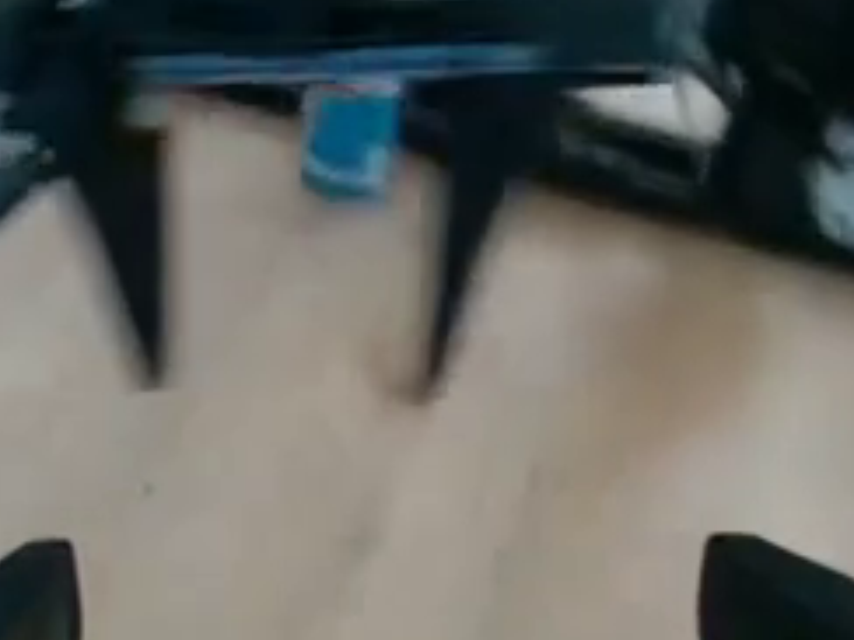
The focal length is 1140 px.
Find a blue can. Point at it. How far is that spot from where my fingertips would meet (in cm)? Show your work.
Where the fingertips would meet: pixel (386, 601), depth ≈ 10.9 cm
Blue can: pixel (344, 124), depth ≈ 58.1 cm
Ahead = object depth − fingertip depth = 58.1 − 10.9 = 47.2 cm
Right of the fingertips ≈ 2.5 cm
Down from the fingertips ≈ -16.3 cm
Straight-line distance = √(ahead² + right² + down²) = √(47.2² + 2.5² + (-16.3)²) = 50.0 cm
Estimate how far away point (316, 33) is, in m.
0.244
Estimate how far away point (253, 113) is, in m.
0.670
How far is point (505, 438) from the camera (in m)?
0.482
